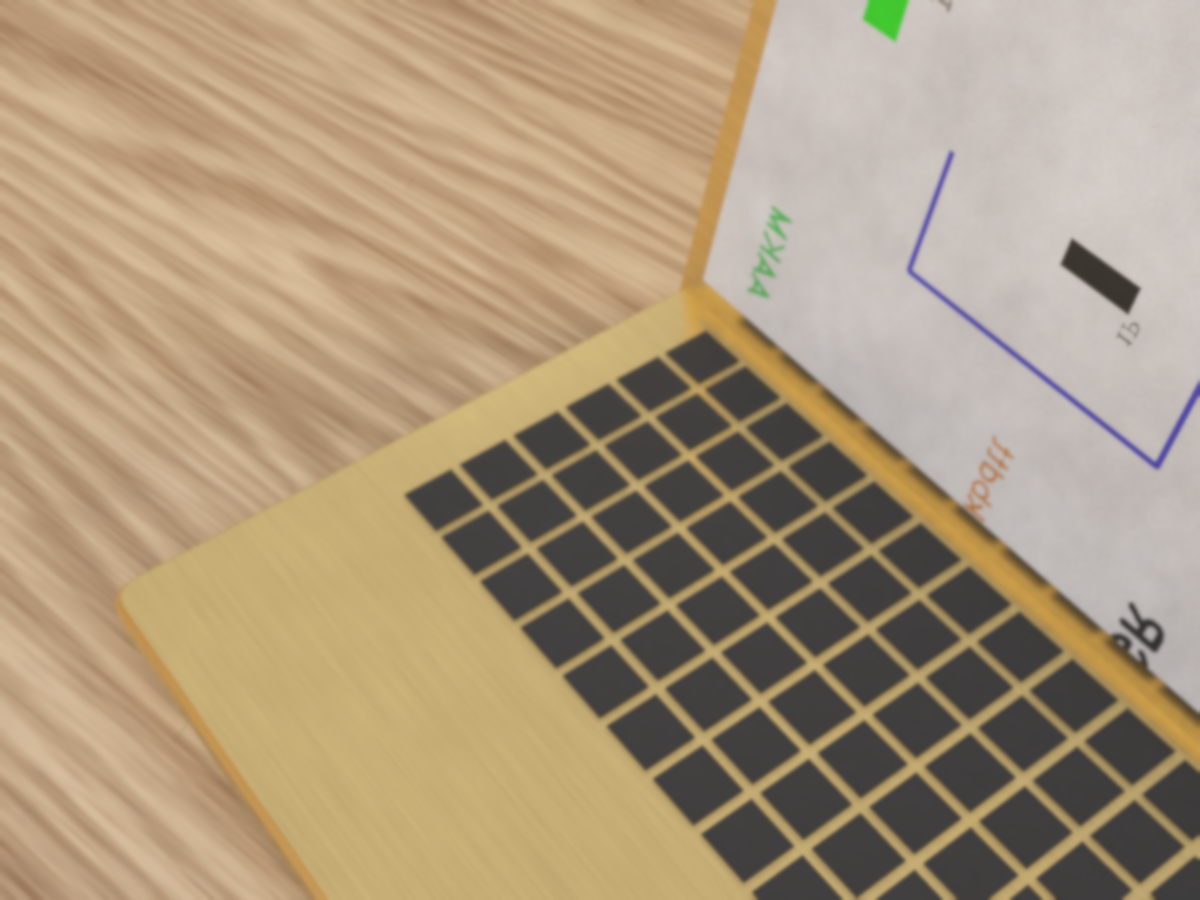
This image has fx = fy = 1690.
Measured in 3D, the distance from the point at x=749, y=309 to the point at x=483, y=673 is 146 mm.
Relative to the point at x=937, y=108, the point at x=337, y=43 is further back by 209 mm.
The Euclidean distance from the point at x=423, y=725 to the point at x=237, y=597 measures 66 mm.
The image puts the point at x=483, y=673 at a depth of 441 mm.
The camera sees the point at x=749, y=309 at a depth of 514 mm.
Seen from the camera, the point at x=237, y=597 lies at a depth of 456 mm.
